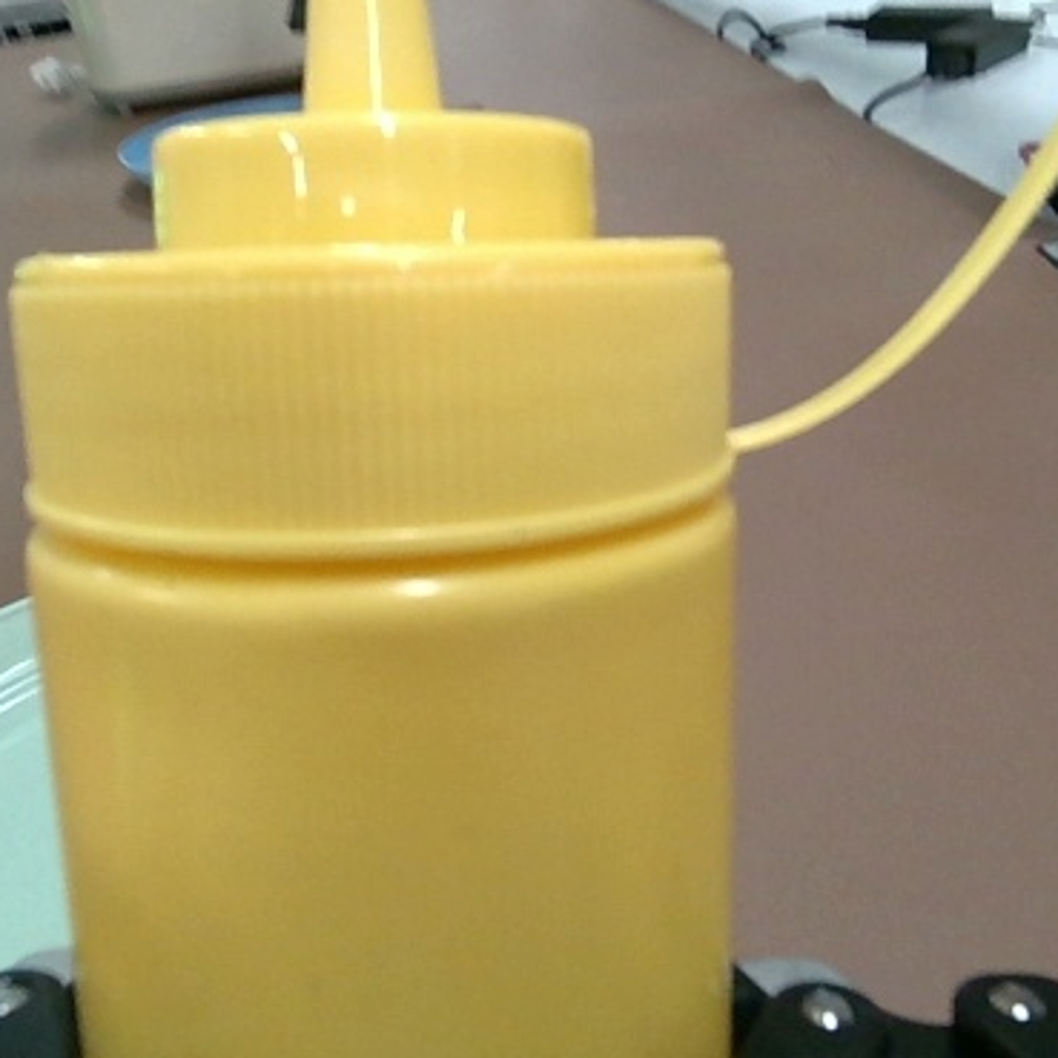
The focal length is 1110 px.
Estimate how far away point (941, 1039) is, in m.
0.105
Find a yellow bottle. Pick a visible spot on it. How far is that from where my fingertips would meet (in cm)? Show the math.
Where the fingertips would meet: pixel (453, 890), depth ≈ 16.4 cm
Yellow bottle: pixel (382, 551), depth ≈ 7.2 cm
Ahead = object depth - fingertip depth = 7.2 - 16.4 = -9.2 cm
Right of the fingertips ≈ 0.2 cm
Down from the fingertips ≈ -5.6 cm
Distance = sqrt(ahead^2 + right^2 + down^2) = sqrt((-9.2)^2 + 0.2^2 + (-5.6)^2) = 10.8 cm
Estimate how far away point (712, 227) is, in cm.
68.3
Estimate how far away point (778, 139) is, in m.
0.817
